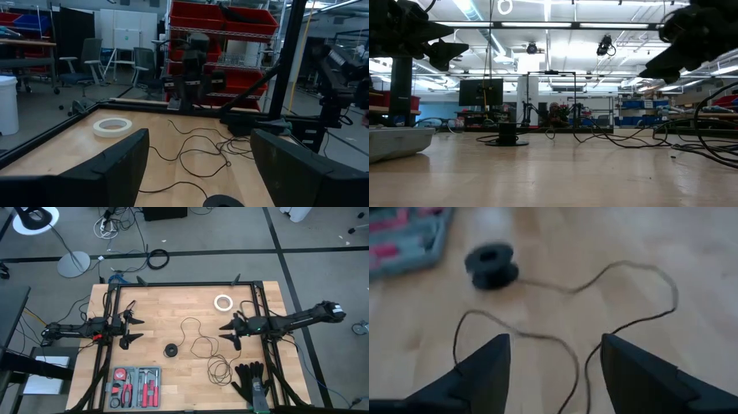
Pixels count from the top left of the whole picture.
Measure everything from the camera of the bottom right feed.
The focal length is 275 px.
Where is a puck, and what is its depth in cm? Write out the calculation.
Position in the image: (490, 266)
Opposite edges: (468, 273), (511, 261)
Apparent size = √((511 − 468)² + (273 − 261)²) = 45 px
Real size ≈ 5.7 cm
Distance from the camera = focal length × real size ÷ apparent size = 275 × 5.7 ÷ 45 = 34.8 cm
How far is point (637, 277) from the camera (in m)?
0.340
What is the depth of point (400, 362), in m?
0.302
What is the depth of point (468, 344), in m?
0.305
